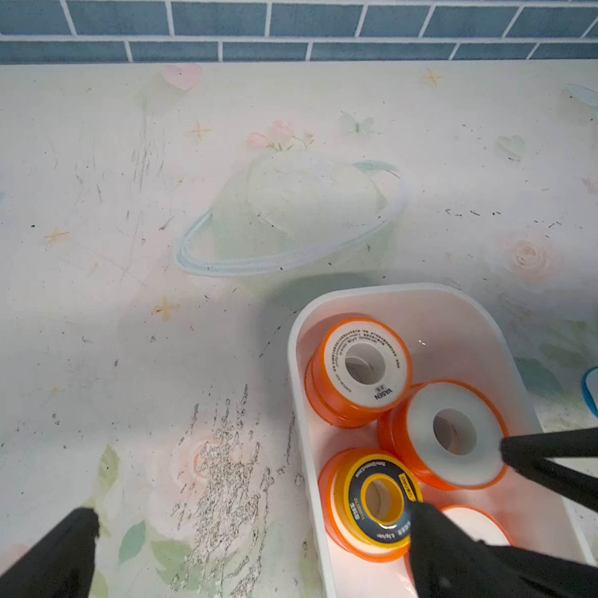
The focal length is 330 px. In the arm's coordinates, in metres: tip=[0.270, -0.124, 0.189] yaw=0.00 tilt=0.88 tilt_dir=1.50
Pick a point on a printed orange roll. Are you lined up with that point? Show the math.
Printed orange roll: at (369, 489)
Going straight down, the gripper lands at: (231, 484)
Error right in the image: about 0.097 m
Error up in the image: about -0.002 m
Image right, in the arm's axes = (cos(yaw), sin(yaw)) = (cos(0.00), sin(0.00)) = (1.000, 0.000)
Image up, in the arm's axes = (-sin(yaw), cos(yaw)) = (0.000, 1.000)
Move = error right * image right + error up * image up = 0.097 * (1.000, 0.000) + (-0.002) * (0.000, 1.000) = (0.097, -0.002) m
New position = tip + move = (0.270, -0.124) + (0.097, -0.002) = (0.367, -0.126) m
Length of the move = sqrt(0.097^2 + (-0.002)^2) = 0.097 m
Lined up (within 0.02 m)? 0.097 >= 0.02, so no
